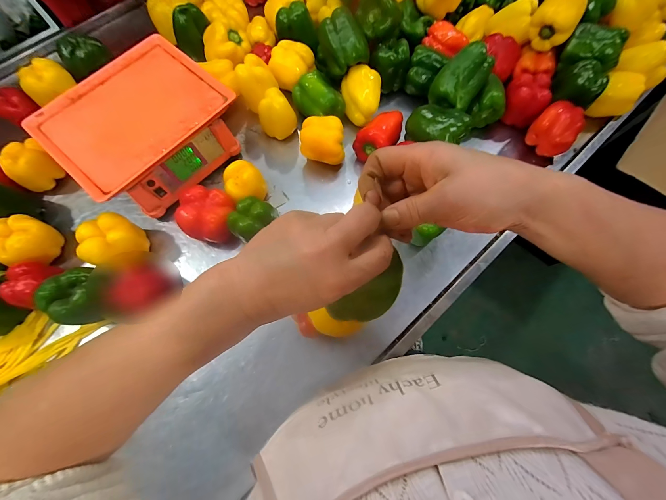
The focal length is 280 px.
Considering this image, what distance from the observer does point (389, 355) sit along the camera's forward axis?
49.1 cm

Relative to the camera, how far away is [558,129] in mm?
553

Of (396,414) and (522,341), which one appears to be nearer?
(396,414)

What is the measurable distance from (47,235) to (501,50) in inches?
38.35

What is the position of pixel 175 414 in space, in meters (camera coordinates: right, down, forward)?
(-0.259, 0.270, 0.462)

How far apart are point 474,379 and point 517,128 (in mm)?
616

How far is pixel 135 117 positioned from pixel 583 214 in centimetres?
66.1

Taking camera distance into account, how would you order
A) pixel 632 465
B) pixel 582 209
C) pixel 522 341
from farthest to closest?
1. pixel 522 341
2. pixel 582 209
3. pixel 632 465

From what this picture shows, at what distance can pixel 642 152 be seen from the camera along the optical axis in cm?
89.6

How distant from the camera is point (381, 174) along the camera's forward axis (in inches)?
9.06

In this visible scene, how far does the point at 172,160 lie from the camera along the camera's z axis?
52.7 centimetres

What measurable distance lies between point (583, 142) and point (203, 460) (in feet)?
3.164

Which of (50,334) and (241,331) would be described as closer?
(241,331)

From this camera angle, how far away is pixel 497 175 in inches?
7.93

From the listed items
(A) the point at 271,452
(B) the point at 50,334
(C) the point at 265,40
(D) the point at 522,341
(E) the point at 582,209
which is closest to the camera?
(E) the point at 582,209

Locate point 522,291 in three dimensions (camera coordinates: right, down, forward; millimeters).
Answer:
(829, 181, 1229)

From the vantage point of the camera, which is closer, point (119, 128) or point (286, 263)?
point (286, 263)

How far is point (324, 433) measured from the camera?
9.02 inches

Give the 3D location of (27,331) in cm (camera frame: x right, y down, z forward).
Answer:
(-54.4, 14.5, 50.0)

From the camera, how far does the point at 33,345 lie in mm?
497

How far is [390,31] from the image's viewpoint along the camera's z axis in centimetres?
58.5

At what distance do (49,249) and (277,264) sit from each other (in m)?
0.594

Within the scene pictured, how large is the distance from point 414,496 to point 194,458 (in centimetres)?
42.8
